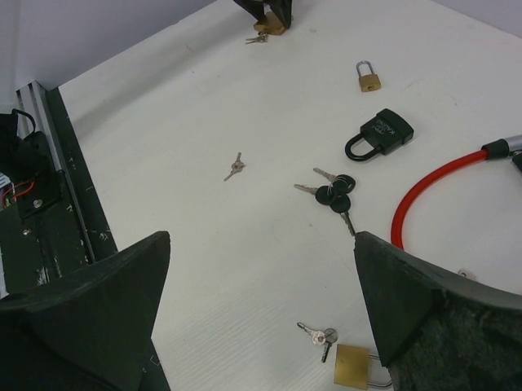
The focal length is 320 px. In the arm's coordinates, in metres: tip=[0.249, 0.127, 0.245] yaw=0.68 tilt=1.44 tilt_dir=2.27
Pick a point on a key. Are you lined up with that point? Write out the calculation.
Key: pixel (330, 334)
Going straight down, the gripper lands at: (307, 331)
Gap right in the picture ≈ 0.025 m
Gap up in the picture ≈ -0.005 m
Picture right, in the arm's axes = (cos(yaw), sin(yaw)) = (cos(0.68), sin(0.68)) = (0.778, 0.629)
Picture up, in the arm's axes = (-sin(yaw), cos(yaw)) = (-0.629, 0.778)
Move = gap right × picture right + gap up × picture up = 0.025 × (0.778, 0.629) + (-0.005) × (-0.629, 0.778) = (0.023, 0.012) m
Target = tip + move = (0.249, 0.127) + (0.023, 0.012) = (0.272, 0.139) m
Length of the move = √(0.023² + 0.012²) = 0.026 m
Lined up (within 0.02 m)? 0.026 ≥ 0.02, so no
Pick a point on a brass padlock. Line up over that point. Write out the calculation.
Brass padlock: pixel (370, 83)
Going straight down, the gripper lands at: (307, 331)
Gap right in the picture ≈ 0.128 m
Gap up in the picture ≈ 0.359 m
Picture right, in the arm's axes = (cos(yaw), sin(yaw)) = (cos(0.68), sin(0.68)) = (0.778, 0.629)
Picture up, in the arm's axes = (-sin(yaw), cos(yaw)) = (-0.629, 0.778)
Move = gap right × picture right + gap up × picture up = 0.128 × (0.778, 0.629) + 0.359 × (-0.629, 0.778) = (-0.126, 0.360) m
Target = tip + move = (0.249, 0.127) + (-0.126, 0.360) = (0.123, 0.487) m
Length of the move = √((-0.126)² + 0.360²) = 0.381 m
Already lined up (within 0.02 m)? 0.381 ≥ 0.02, so no
